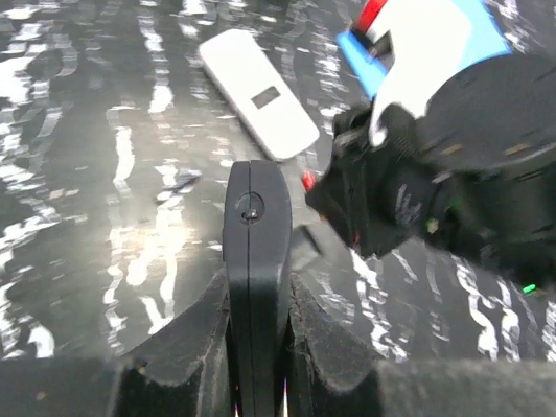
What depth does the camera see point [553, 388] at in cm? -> ~3.4 cm.
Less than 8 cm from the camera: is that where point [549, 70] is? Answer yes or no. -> No.
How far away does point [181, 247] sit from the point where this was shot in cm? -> ~39.5 cm.
